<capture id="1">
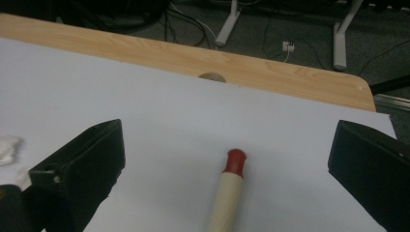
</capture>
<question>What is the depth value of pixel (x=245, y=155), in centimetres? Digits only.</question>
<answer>22.5</answer>
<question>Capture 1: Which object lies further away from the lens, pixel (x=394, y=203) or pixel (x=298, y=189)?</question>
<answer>pixel (x=298, y=189)</answer>
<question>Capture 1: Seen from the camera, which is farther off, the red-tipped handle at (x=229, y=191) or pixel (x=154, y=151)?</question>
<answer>pixel (x=154, y=151)</answer>
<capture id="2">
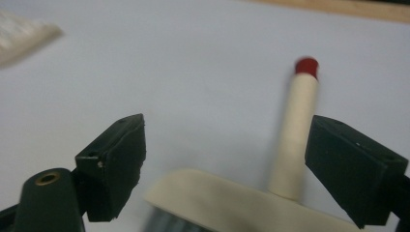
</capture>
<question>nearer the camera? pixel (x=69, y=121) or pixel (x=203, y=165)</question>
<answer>pixel (x=203, y=165)</answer>
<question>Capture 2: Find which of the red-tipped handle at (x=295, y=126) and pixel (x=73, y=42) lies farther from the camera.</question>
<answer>pixel (x=73, y=42)</answer>
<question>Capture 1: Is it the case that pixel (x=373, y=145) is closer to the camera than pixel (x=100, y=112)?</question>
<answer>Yes</answer>
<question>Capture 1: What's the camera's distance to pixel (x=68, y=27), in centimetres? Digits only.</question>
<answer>44.8</answer>
